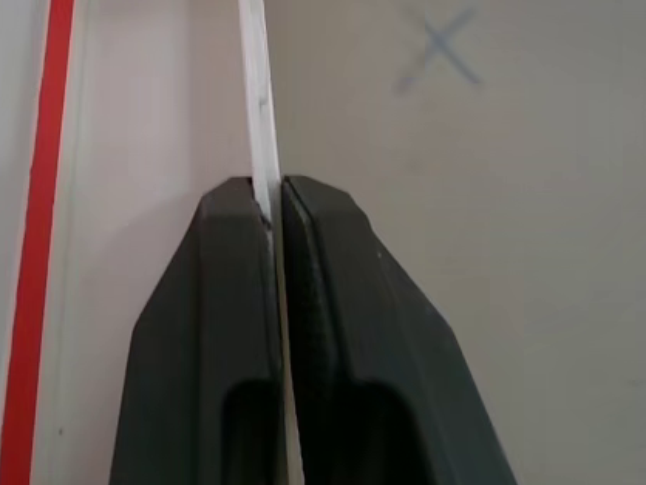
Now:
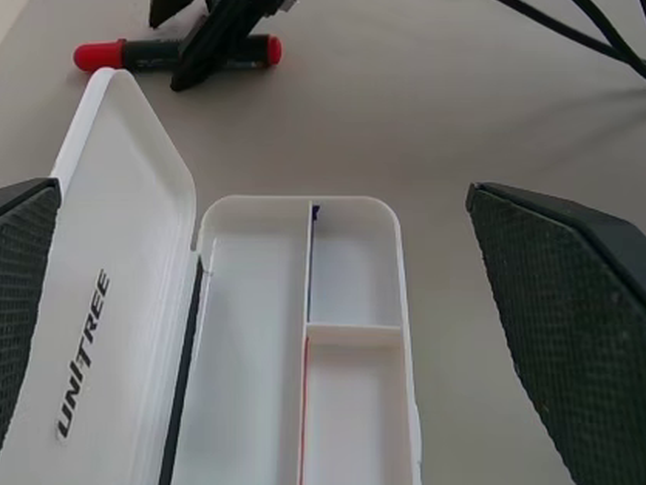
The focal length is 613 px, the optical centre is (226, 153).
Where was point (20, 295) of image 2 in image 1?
on the gripper
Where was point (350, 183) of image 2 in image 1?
out of view
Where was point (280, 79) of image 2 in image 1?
out of view
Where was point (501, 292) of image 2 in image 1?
on the gripper
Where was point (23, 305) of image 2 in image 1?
on the gripper
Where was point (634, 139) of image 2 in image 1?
out of view
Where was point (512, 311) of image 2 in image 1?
on the gripper
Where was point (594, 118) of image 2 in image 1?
out of view
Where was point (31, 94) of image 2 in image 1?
out of view
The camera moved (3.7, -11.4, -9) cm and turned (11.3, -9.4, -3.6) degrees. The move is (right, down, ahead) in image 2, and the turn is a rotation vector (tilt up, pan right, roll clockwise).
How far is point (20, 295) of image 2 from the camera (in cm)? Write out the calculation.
Match in image 1: it moves with the camera, so can't triangulate
Estimated depth ≈ 8.3 cm
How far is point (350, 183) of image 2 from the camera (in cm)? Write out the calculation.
Match in image 1: out of view, so can't triangulate
Estimated depth ≈ 28.9 cm
